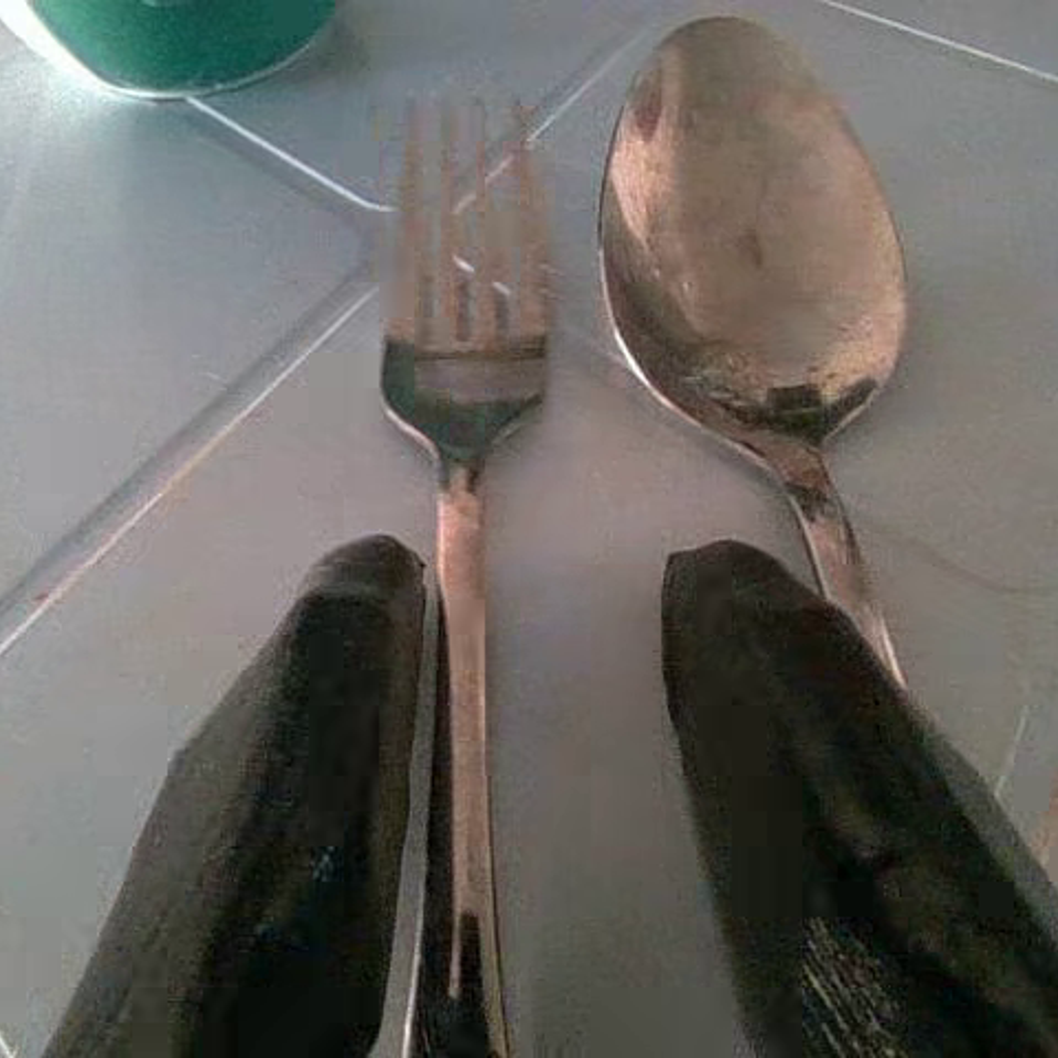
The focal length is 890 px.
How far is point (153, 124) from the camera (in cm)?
16.9
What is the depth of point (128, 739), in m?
0.099
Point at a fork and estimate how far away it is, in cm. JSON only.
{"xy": [466, 340], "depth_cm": 12.9}
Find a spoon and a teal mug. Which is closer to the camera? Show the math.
Spoon: at (750, 247), depth ≈ 11.9 cm
Teal mug: at (144, 45), depth ≈ 15.3 cm
Compare the depths: 11.9 < 15.3
Answer: spoon
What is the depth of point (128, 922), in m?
0.060
